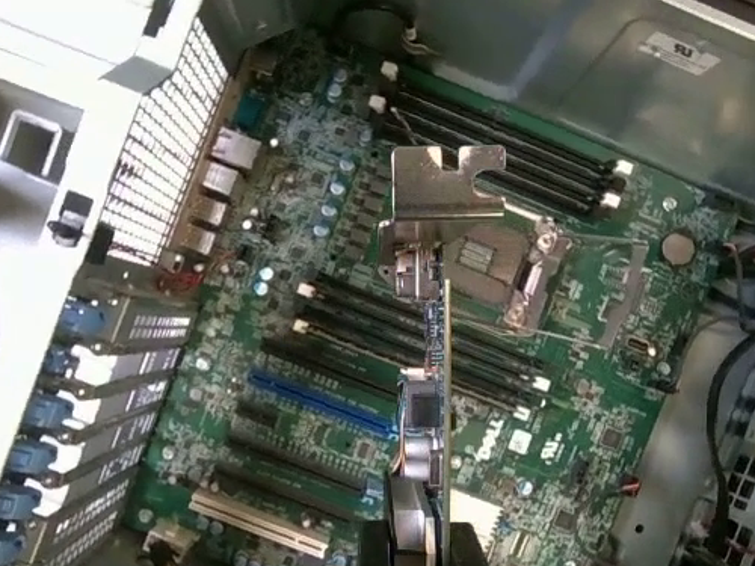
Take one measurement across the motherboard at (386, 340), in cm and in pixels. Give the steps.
Physical size ~ 28.8 cm
Endpoints: (205, 275), (649, 436)
Size in pixels = sqrt((649 - 205)**2 + (436 - 275)**2) = 472 px
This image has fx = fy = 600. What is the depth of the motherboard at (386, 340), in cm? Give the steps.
Depth = focal length * physical size / size in pixels = 600 * 28.8 / 472 = 36.6 cm
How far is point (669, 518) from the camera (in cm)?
37.9
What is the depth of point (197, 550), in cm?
36.4
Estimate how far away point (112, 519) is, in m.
0.346
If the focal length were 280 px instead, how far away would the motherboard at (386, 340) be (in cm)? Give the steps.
Depth = focal length * physical size / size in pixels = 280 * 28.8 / 472 = 17.1 cm
